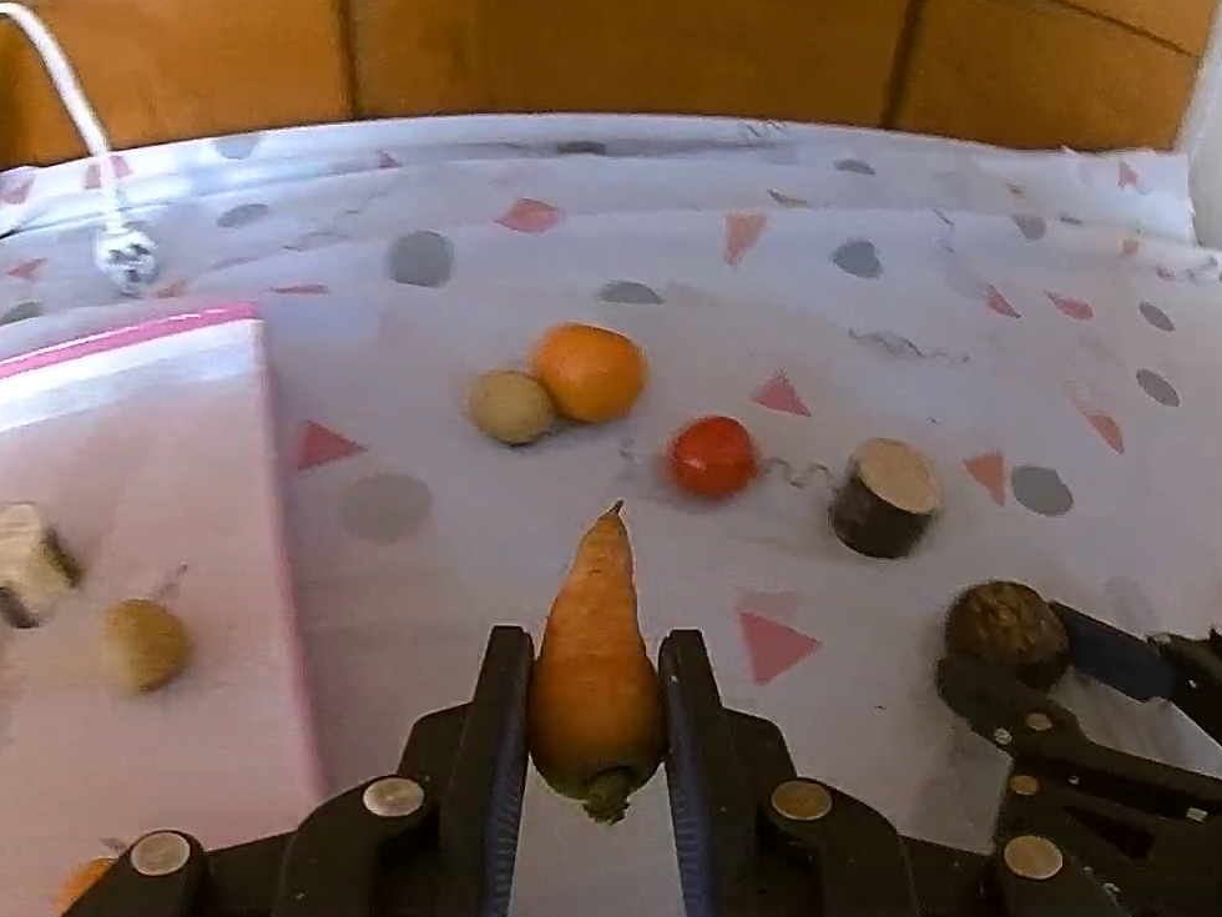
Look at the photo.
If you cut the photo vertically between the orange carrot and the tan round fruit at (142, 643), would the tan round fruit at (142, 643) be on the right-hand piece?
no
If the orange carrot slides right in the image, does the sideways gap between it and the tan round fruit at (142, 643) get smaller?
no
